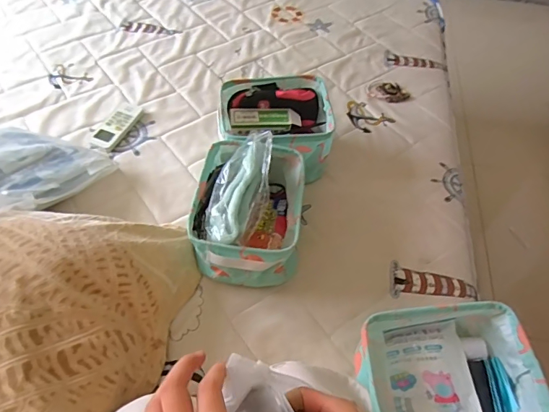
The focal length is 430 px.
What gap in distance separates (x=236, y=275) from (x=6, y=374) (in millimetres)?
311

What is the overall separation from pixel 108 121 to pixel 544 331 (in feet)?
3.950

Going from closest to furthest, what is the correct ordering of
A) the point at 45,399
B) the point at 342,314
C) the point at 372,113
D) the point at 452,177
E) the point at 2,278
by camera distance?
1. the point at 45,399
2. the point at 2,278
3. the point at 342,314
4. the point at 452,177
5. the point at 372,113

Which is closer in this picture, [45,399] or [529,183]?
[45,399]

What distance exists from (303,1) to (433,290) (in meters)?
0.911

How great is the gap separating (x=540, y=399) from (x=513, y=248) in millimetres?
855

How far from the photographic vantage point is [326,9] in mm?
1198

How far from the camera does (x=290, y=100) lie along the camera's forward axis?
81.7 cm

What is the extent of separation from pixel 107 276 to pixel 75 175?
0.833 feet

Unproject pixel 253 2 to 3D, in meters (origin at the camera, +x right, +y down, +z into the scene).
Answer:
(-0.058, -0.573, 1.204)

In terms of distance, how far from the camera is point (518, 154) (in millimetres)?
1682

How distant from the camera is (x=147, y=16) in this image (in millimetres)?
1150

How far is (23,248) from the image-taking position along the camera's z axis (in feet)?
1.834

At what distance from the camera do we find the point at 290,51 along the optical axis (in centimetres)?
105.8

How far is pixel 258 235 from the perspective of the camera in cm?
71.0

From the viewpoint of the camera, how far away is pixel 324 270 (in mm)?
719

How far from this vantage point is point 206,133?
894 mm

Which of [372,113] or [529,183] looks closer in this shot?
[372,113]

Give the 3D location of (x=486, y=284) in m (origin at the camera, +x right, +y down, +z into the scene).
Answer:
(0.600, 0.222, 1.210)

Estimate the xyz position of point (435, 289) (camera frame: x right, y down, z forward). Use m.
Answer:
(0.262, 0.136, 0.698)

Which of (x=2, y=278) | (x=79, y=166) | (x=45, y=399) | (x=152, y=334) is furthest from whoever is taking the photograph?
(x=79, y=166)

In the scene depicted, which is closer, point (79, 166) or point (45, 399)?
point (45, 399)

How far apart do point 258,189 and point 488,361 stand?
1.314 ft
